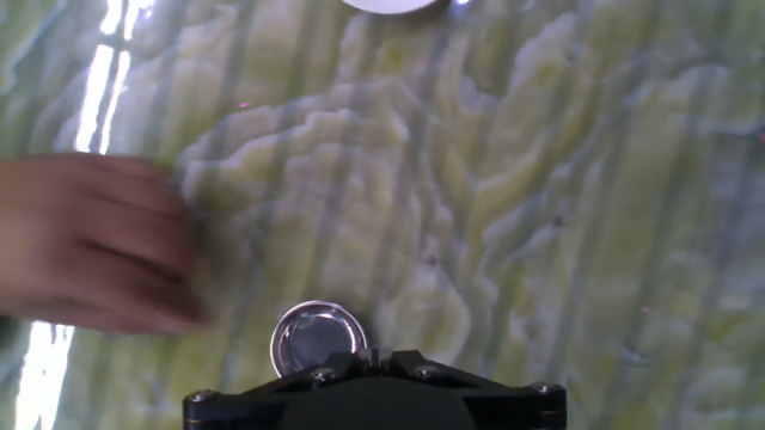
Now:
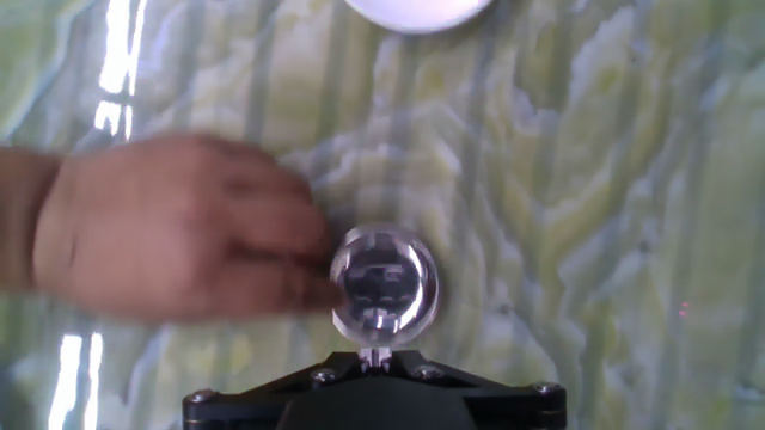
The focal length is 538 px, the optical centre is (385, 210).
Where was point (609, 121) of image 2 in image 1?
[541, 109]
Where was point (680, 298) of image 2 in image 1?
[584, 268]
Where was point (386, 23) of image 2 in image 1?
[356, 2]
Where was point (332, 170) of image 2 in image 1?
[297, 125]
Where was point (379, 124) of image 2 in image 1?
[342, 91]
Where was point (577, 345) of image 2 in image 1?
[490, 297]
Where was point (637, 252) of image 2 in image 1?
[552, 225]
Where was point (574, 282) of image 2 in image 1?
[495, 246]
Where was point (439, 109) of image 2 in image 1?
[395, 83]
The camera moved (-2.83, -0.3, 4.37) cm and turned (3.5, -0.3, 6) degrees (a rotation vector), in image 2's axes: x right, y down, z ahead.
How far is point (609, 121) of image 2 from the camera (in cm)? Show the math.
In image 1: (541, 109)
Lens distortion: small
Corrected for the turn = (541, 109) rotated by (-3.5, 0.3, -6) degrees = (533, 127)
Parallax in x = 533 - 609 = -76 px
Pixels from centre = 533 - 385 = 148 px
Depth = (focal length × move right - pixels from centre × move ahead) / parallax = (538 × (-2.83) - 148 × 4.37) / (-76) = (-1522.54 - 646.76) / (-76) = -2169.3 / (-76) = 28.5 cm
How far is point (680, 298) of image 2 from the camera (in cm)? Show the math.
In image 1: (584, 268)
Lens distortion: small
Corrected for the turn = (584, 268) rotated by (-3.5, 0.3, -6) degrees = (595, 280)
Parallax in x = 595 - 680 = -85 px
Pixels from centre = 595 - 385 = 210 px
Depth = (focal length × move right - pixels from centre × move ahead) / parallax = (538 × (-2.83) - 210 × 4.37) / (-85) = (-1522.54 - 917.7) / (-85) = -2440.24 / (-85) = 28.7 cm
